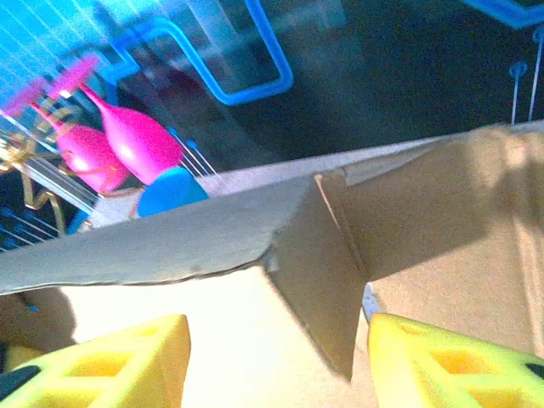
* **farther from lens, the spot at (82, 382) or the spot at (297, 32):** the spot at (297, 32)
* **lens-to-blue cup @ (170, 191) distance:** 16.8 inches
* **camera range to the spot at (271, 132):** 21.8 inches
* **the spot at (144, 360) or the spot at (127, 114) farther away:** the spot at (127, 114)
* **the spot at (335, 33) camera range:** 15.6 inches
